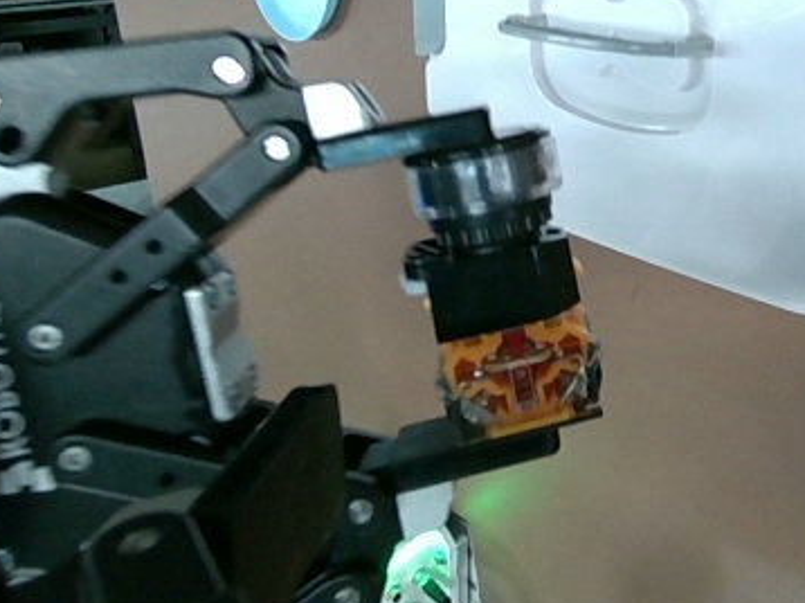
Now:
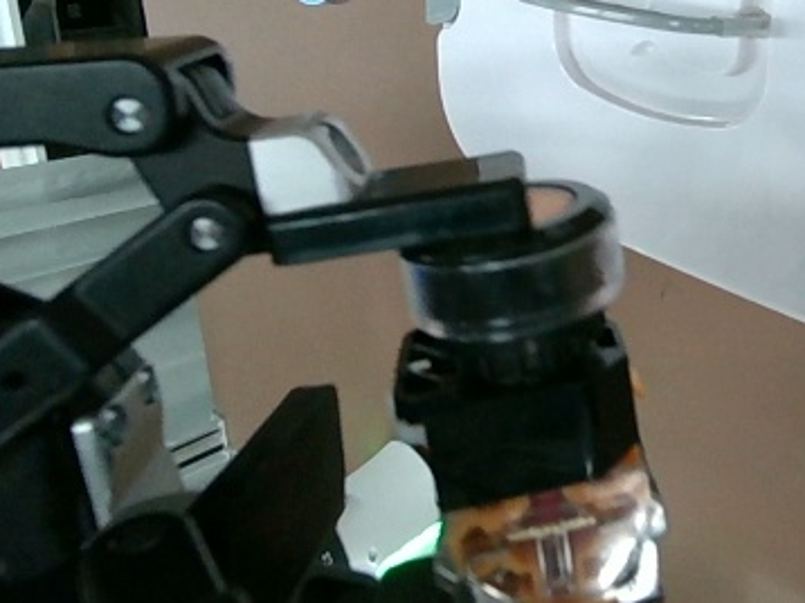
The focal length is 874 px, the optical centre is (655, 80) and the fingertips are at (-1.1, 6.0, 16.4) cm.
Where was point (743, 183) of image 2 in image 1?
[693, 181]
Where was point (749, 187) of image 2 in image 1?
[699, 184]
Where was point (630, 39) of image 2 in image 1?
[597, 63]
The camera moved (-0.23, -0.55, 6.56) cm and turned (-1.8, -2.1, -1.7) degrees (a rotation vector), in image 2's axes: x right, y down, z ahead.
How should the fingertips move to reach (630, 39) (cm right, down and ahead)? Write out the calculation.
Same point in image 1: (597, 63)
Lens distortion: small
Without the rotation = (597, 63) rotated by (1.8, 2.1, 1.7) degrees = (630, 34)
Parallax in y = 34 - 39 = -5 px, too small to triangulate
Estimated depth ≈ 39.7 cm
Right of the camera = (x - centre x) * depth / focal length = (630 - 655) * 39.7 / 874 = -1.1 cm
Down from the camera = (y - centre y) * depth / focal length = (39 - 80) * 39.7 / 874 = -1.9 cm
From the fingertips = (right, down, depth) - fingertips = (-1.1, -1.9, 39.7) - (-1.1, 6.0, 16.4) = (0.0, -7.9, 23.3) cm
Is that point where the fingertips would close? no
